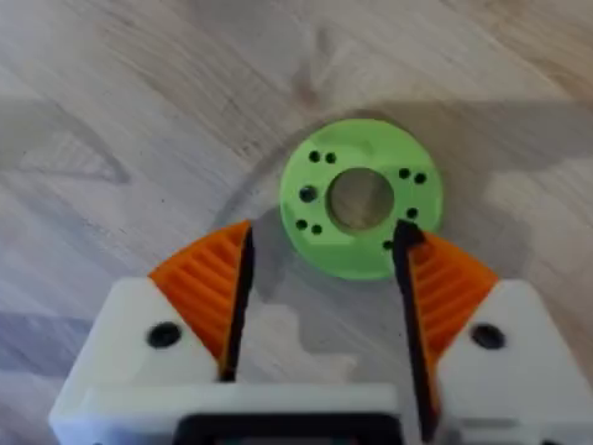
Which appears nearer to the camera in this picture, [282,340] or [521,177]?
[521,177]

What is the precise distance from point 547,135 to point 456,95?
54 millimetres

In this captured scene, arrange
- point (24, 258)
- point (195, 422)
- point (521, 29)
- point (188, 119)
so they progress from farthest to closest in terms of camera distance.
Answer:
point (24, 258) → point (188, 119) → point (521, 29) → point (195, 422)

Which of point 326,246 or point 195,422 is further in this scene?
point 326,246

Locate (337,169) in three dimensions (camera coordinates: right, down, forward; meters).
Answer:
(0.022, -0.028, 0.240)

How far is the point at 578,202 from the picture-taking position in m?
0.243

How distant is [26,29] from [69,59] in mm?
32

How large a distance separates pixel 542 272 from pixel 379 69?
0.485 feet

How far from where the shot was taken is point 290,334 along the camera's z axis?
283 mm

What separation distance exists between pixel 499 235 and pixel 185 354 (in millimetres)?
189

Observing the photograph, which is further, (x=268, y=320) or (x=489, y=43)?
(x=268, y=320)

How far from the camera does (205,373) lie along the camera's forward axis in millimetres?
134

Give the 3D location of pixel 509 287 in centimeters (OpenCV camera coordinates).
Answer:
(7.8, 2.4, 16.3)

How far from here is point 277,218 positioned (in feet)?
0.886

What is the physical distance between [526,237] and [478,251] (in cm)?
2.7

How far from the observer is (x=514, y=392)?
0.410 ft

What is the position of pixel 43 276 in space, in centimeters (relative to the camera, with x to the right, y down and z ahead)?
(-16.4, 3.5, 30.1)

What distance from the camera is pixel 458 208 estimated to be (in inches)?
9.96

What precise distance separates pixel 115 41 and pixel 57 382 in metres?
0.228

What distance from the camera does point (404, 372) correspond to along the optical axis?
0.907 ft

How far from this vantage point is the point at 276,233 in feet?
0.892

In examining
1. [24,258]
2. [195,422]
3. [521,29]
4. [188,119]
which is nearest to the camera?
[195,422]

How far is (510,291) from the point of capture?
0.532 ft
